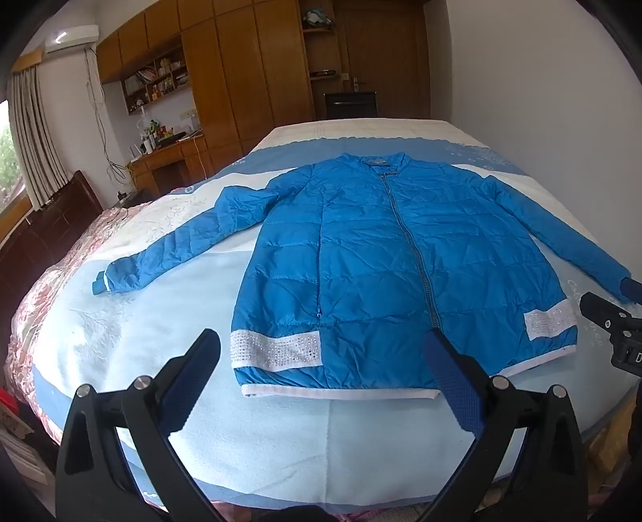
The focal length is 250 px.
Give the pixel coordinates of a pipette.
Not found.
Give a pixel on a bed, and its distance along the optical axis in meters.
(261, 434), 0.190 meters
